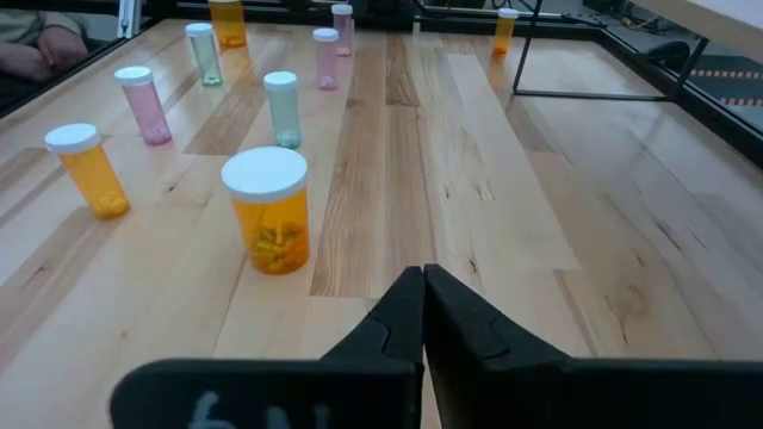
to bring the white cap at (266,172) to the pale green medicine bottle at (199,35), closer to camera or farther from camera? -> farther
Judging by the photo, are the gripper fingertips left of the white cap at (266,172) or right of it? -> right
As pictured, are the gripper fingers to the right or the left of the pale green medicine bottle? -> right
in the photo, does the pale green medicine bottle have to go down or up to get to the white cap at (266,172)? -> down
